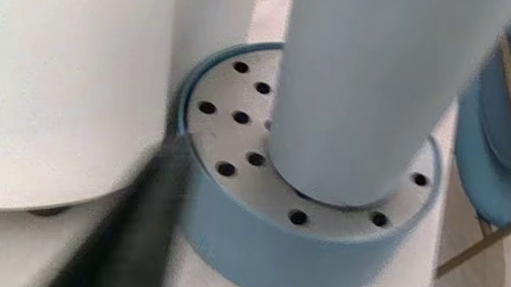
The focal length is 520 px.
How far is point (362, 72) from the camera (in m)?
0.167
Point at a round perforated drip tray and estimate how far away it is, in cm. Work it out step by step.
Position in the image: (294, 247)
Opposite edges: (181, 117), (394, 249)
Apparent size = √((394 - 181)² + (249 - 117)²) = 251 px
Real size ≈ 10.8 cm
Depth = focal length · real size / apparent size = 520 · 10.8 / 251 = 22.4 cm
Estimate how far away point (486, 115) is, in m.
0.927
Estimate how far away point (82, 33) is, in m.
0.166
